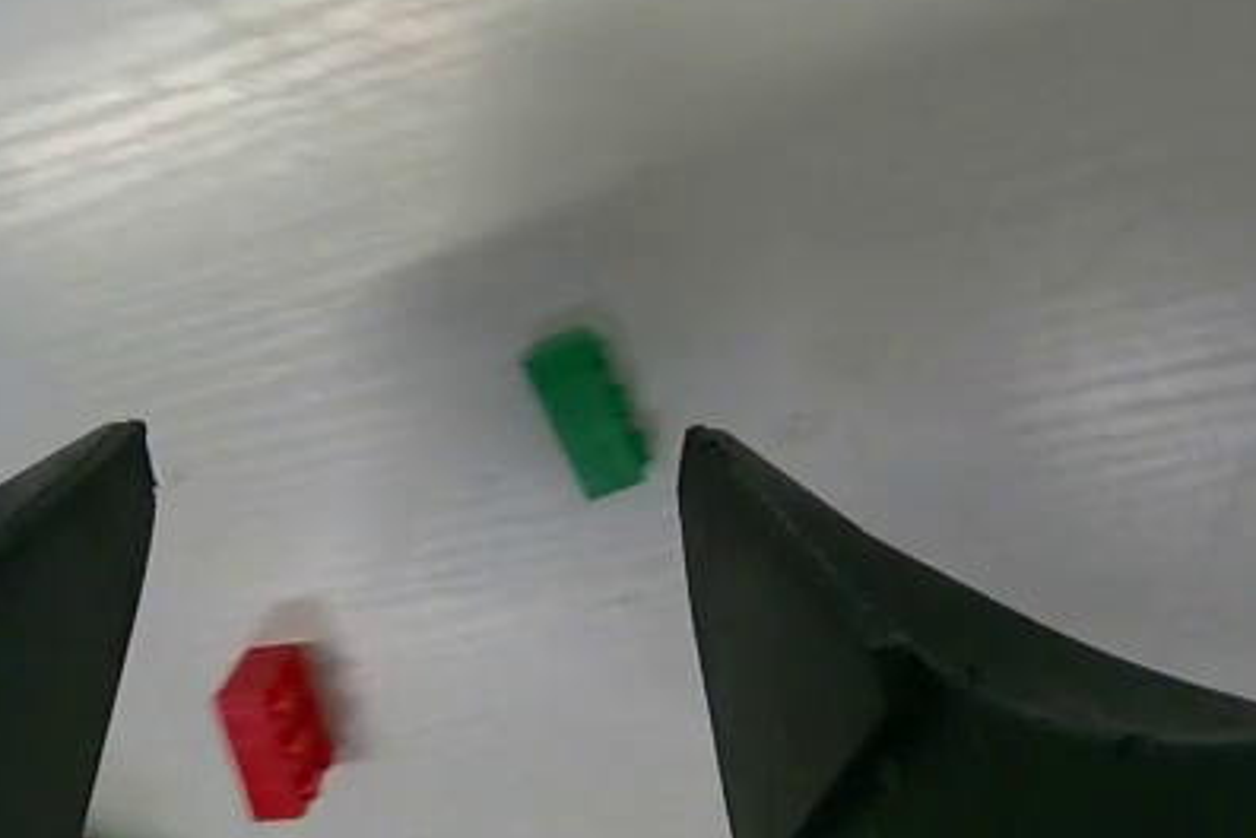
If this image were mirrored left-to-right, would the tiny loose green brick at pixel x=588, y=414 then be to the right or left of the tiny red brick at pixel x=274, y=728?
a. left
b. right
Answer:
a. left
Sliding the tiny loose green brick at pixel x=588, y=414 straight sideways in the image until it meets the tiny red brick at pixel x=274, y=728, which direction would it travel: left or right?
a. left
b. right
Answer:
a. left
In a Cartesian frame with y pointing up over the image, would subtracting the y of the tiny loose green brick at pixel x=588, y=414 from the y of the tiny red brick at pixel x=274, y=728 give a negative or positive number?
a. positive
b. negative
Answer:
b. negative
